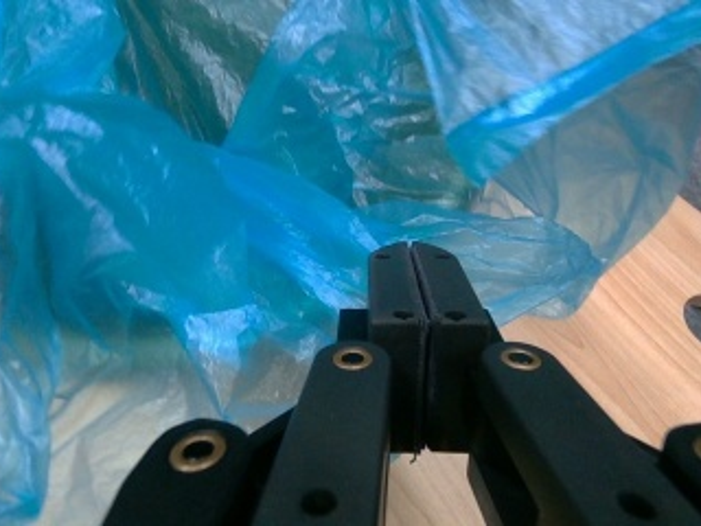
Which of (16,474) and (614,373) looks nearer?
(16,474)

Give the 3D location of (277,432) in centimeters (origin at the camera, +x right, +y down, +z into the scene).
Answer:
(-1.0, 2.4, 6.7)

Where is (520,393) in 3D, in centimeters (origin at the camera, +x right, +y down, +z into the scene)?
(2.3, 1.8, 6.4)

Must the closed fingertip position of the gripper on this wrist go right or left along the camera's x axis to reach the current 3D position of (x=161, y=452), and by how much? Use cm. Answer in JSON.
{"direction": "left", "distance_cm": 3.4}

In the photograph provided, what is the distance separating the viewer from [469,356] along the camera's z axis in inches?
3.06

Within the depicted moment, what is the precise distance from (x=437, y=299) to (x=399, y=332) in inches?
0.45

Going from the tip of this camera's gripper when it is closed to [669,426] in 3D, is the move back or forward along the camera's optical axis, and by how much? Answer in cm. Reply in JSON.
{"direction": "forward", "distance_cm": 19.0}

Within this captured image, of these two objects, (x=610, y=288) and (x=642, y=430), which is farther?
(x=610, y=288)

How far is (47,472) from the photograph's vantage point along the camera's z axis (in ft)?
0.91

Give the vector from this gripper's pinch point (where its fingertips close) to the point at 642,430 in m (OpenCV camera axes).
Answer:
(0.177, 0.102, 0.189)

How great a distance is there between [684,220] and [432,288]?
0.42 meters

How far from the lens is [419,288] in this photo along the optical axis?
9.2cm

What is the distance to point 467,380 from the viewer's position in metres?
0.08

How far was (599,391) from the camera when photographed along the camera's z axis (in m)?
0.32

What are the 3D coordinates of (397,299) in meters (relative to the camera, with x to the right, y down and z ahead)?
(0.009, 0.007, 0.086)

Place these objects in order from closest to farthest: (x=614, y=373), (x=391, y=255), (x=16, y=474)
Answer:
(x=391, y=255) < (x=16, y=474) < (x=614, y=373)

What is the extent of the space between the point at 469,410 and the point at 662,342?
13.03 inches

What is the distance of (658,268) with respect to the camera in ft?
1.22

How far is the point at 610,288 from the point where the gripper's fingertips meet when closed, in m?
0.31

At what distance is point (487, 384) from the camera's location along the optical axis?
0.07 m

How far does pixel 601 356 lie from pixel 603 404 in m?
0.04

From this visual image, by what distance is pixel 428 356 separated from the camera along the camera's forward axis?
0.08 m

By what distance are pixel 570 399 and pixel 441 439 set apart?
0.085 feet

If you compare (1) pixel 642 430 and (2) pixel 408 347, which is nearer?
(2) pixel 408 347

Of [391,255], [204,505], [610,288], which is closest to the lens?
[204,505]

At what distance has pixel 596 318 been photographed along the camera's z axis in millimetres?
346
